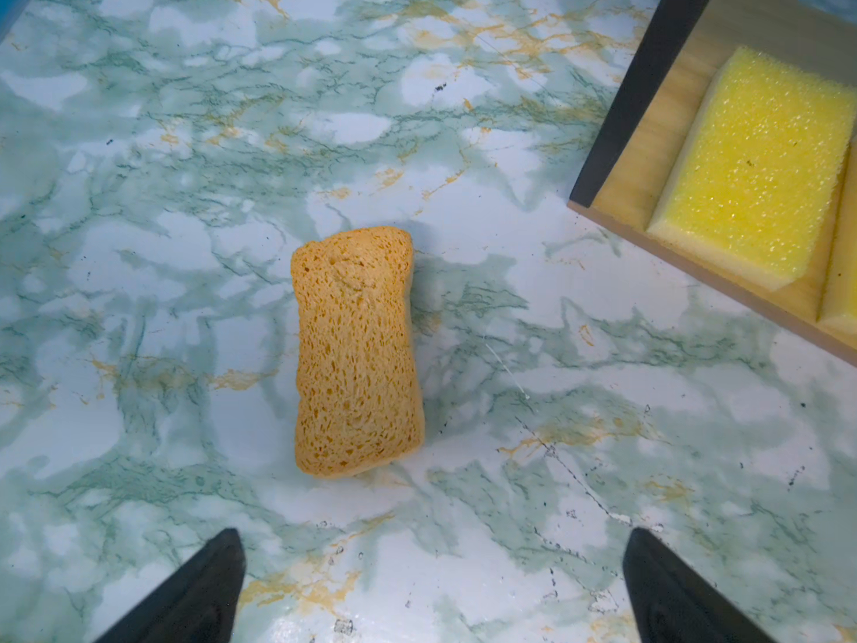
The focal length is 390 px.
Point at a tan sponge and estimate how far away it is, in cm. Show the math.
Pixel: (361, 423)
Edges: (347, 232), (361, 471)
Size in the image = sqrt((361 - 347)^2 + (471 - 232)^2) = 239 px
True size: about 10.9 cm
Distance from the camera = focal length * true size / size in the image = 390 * 10.9 / 239 = 17.8 cm
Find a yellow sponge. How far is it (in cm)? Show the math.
Pixel: (742, 209)
Edges: (720, 266), (799, 69)
Size in the image = sqrt((799 - 720)^2 + (266 - 69)^2) = 212 px
True size: about 11.3 cm
Distance from the camera = focal length * true size / size in the image = 390 * 11.3 / 212 = 20.8 cm
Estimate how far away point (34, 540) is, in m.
0.197
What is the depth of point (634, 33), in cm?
26.8
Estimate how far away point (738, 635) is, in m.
0.065
